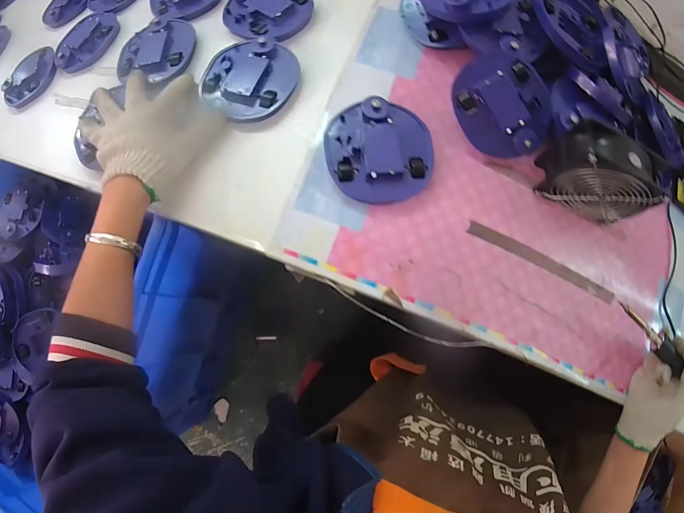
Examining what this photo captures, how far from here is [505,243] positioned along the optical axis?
0.365 metres

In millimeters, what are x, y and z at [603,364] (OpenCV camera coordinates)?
(307, 111, 348)

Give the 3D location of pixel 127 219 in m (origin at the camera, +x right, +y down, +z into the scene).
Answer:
(-0.193, -0.038, 0.305)

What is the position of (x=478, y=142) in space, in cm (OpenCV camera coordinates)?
(14.3, -11.9, 36.3)

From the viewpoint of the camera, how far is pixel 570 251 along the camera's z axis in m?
0.363

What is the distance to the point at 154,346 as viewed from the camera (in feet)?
1.484

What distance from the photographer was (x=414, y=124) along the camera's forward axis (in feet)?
1.190

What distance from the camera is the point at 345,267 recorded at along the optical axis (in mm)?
361

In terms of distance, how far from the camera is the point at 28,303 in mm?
452

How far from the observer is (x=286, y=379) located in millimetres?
1025

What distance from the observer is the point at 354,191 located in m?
0.363

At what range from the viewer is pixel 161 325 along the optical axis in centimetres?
46.3
